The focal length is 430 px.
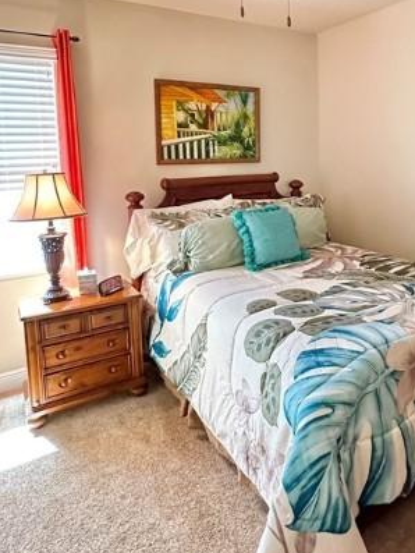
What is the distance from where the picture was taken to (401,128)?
306 cm

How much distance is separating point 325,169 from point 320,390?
2.89 meters

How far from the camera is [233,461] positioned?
2.09 m

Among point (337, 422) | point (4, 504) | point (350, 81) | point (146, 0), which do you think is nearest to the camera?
point (337, 422)

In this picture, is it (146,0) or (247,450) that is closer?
(247,450)

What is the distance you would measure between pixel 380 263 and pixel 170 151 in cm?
176

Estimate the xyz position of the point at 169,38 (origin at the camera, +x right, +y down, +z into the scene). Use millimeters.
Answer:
(-291, -1822, 3078)

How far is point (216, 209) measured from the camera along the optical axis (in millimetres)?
3107

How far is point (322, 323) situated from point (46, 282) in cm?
200

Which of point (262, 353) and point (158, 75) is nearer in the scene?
point (262, 353)

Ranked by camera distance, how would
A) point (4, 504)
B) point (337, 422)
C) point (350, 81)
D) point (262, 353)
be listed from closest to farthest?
1. point (337, 422)
2. point (262, 353)
3. point (4, 504)
4. point (350, 81)

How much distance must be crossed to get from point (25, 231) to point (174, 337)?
4.19 feet

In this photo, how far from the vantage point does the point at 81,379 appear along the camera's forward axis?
2800 mm

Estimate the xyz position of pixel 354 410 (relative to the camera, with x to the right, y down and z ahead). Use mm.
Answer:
(493, 420, 1480)

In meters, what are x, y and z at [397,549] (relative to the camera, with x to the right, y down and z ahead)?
(0.72, 0.98, 1.75)

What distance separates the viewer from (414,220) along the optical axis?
3151 millimetres

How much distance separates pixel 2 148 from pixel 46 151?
0.84 feet

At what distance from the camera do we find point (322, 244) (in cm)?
309

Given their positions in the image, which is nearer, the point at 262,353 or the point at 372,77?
the point at 262,353

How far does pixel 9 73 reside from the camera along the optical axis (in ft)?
8.90

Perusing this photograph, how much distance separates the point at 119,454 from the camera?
7.98 feet

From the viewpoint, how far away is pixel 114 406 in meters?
2.87

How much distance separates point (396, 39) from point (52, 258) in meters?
2.90
